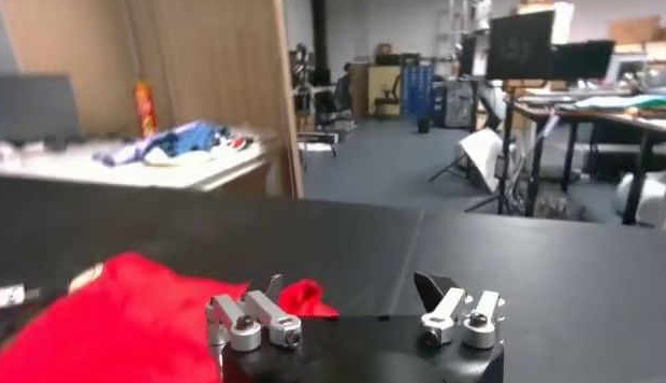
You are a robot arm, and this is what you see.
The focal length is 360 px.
Find the real distance, not the image one, between the spot at pixel 474,47 and the red cloth at 116,316. (in cm) Format: JSON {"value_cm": 290.6}
ok so the spot at pixel 612,204 and the spot at pixel 332,157, which one is further away from the camera in this shot
Format: JSON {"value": "spot at pixel 332,157"}
